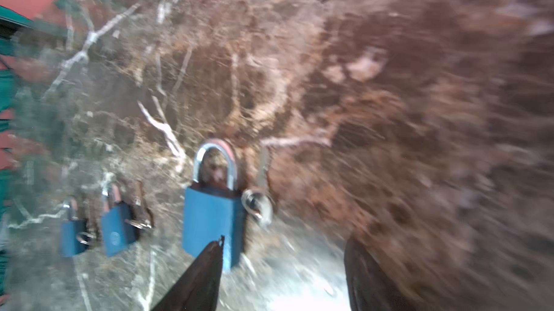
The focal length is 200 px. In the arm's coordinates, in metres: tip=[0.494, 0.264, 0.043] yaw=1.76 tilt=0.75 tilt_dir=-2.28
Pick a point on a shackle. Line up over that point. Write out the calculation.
Shackle: pixel (218, 144)
Where the gripper would land: (298, 237)
Error right in the picture ≈ -0.047 m
Error up in the picture ≈ 0.048 m
Picture right, in the arm's axes = (cos(yaw), sin(yaw)) = (cos(1.76), sin(1.76)) = (-0.188, 0.982)
Picture up, in the arm's axes = (-sin(yaw), cos(yaw)) = (-0.982, -0.188)
Move = error right × picture right + error up × picture up = -0.047 × (-0.188, 0.982) + 0.048 × (-0.982, -0.188) = (-0.038, -0.055) m
Target = tip + move = (0.494, 0.264) + (-0.038, -0.055) = (0.456, 0.209) m
Length of the move = √((-0.038)² + (-0.055)²) = 0.067 m
Already lined up (within 0.02 m)? 0.067 ≥ 0.02, so no
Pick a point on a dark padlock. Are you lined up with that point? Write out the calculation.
Dark padlock: pixel (74, 245)
Where the gripper would land: (298, 237)
Error right in the picture ≈ -0.261 m
Error up in the picture ≈ -0.048 m
Picture right, in the arm's axes = (cos(yaw), sin(yaw)) = (cos(1.76), sin(1.76)) = (-0.188, 0.982)
Picture up, in the arm's axes = (-sin(yaw), cos(yaw)) = (-0.982, -0.188)
Move = error right × picture right + error up × picture up = -0.261 × (-0.188, 0.982) + (-0.048) × (-0.982, -0.188) = (0.096, -0.247) m
Target = tip + move = (0.494, 0.264) + (0.096, -0.247) = (0.590, 0.017) m
Length of the move = √(0.096² + (-0.247)²) = 0.265 m
Lined up (within 0.02 m)? 0.265 ≥ 0.02, so no
